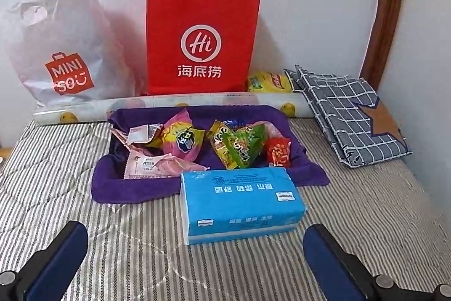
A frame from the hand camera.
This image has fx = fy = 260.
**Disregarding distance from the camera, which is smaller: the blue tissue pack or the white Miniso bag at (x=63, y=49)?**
blue tissue pack

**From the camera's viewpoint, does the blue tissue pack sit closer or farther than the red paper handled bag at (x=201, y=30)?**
closer

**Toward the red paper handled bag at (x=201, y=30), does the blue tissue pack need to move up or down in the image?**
up

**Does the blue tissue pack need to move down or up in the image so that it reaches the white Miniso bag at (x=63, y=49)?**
up

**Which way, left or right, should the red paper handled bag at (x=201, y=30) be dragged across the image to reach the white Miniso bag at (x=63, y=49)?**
left

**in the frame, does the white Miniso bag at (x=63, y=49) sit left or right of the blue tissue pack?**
left

